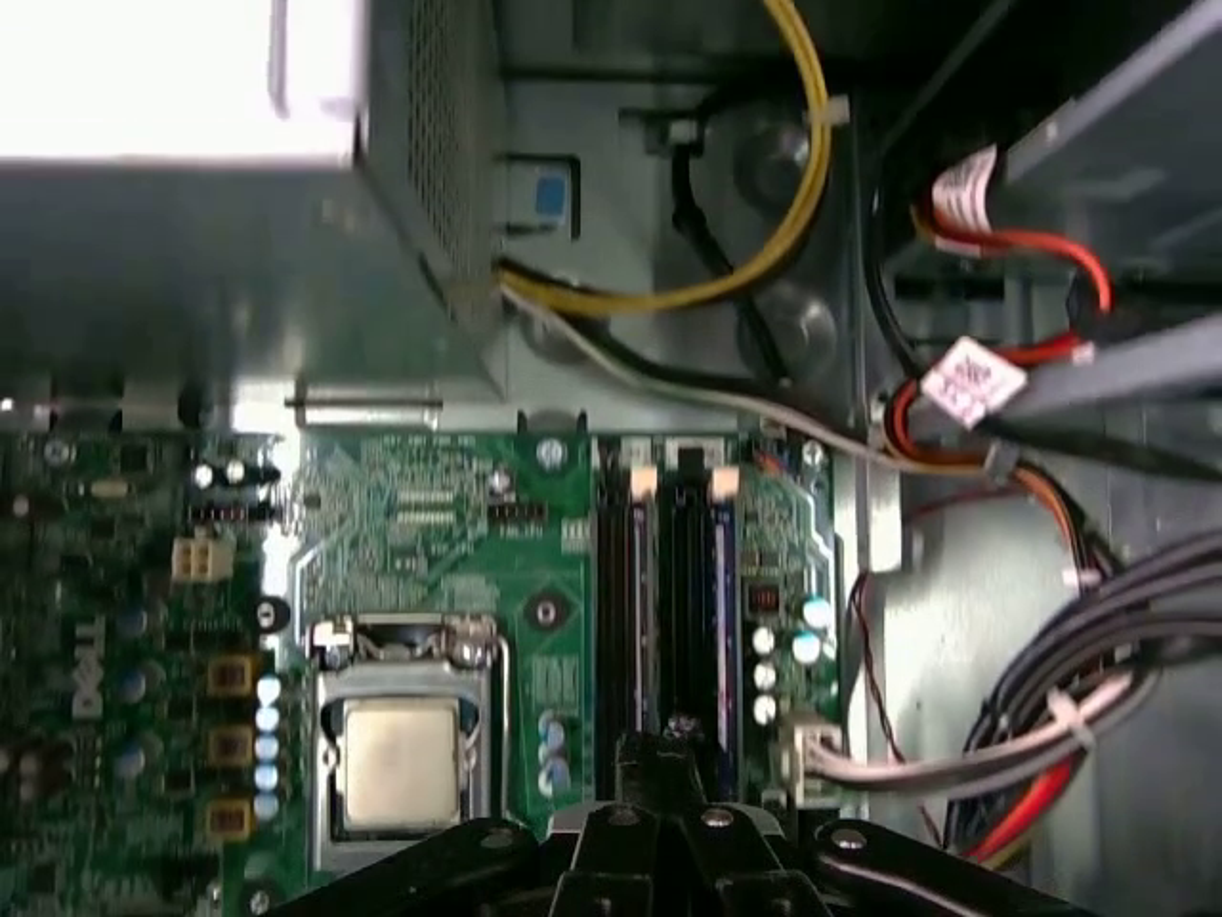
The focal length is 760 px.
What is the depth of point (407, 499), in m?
0.21
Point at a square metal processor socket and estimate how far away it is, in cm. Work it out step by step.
Position in the image: (401, 755)
Opposite edges: (399, 700), (399, 830)
Apparent size = 830 - 700 = 130 px
Real size ≈ 3.4 cm
Depth = focal length × real size / apparent size = 760 × 3.4 / 130 = 19.9 cm
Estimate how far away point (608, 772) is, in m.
0.20
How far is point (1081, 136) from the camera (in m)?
0.14
